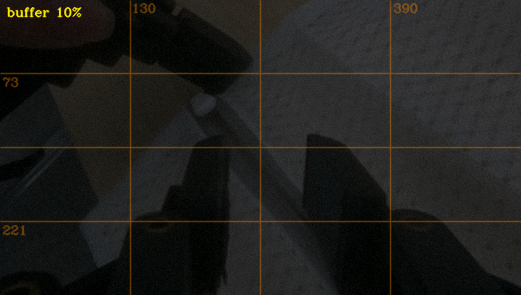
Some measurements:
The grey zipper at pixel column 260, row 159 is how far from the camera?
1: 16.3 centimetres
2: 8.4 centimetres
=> 1
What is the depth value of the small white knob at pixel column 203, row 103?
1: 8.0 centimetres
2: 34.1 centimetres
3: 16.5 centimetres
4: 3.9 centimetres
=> 3
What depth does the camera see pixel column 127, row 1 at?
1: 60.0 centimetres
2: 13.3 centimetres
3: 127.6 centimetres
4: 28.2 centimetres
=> 2
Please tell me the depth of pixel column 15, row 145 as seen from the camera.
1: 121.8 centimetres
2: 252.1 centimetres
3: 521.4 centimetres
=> 1
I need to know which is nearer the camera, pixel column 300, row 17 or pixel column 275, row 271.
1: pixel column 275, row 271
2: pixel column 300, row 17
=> 1
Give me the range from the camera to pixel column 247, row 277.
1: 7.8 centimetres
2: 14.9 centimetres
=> 2
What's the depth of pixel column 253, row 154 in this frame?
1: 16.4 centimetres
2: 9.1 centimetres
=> 1
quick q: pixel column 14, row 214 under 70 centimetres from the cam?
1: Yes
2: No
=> 2
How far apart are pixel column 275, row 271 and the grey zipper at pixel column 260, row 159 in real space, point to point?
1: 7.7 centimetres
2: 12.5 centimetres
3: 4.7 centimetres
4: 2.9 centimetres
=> 3
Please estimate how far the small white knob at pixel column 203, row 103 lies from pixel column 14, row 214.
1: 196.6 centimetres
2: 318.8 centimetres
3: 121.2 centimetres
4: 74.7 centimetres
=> 3
